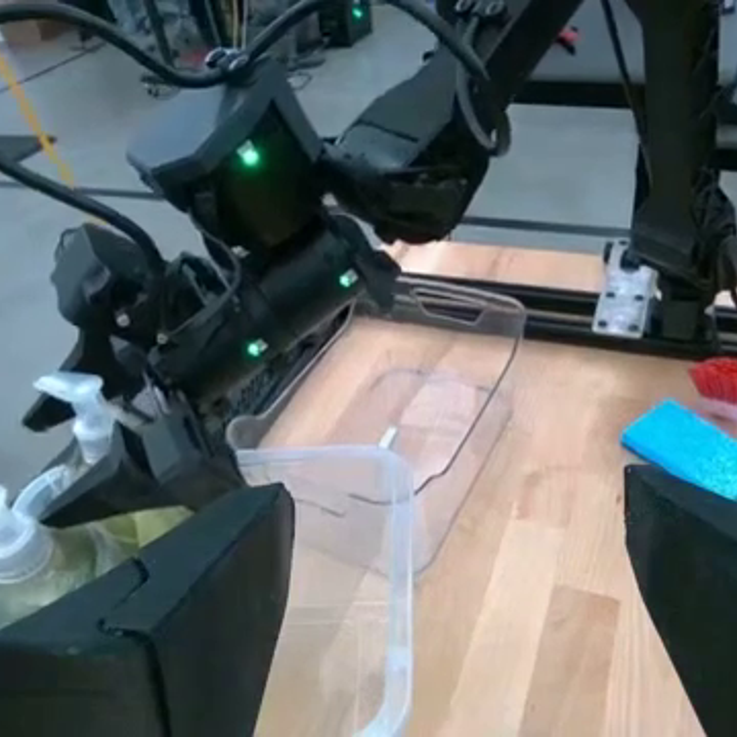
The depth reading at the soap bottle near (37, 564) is 12.2 inches.
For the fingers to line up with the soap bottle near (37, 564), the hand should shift 7.0 inches to the left.
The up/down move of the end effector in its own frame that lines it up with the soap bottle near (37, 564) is 5.3 inches down.
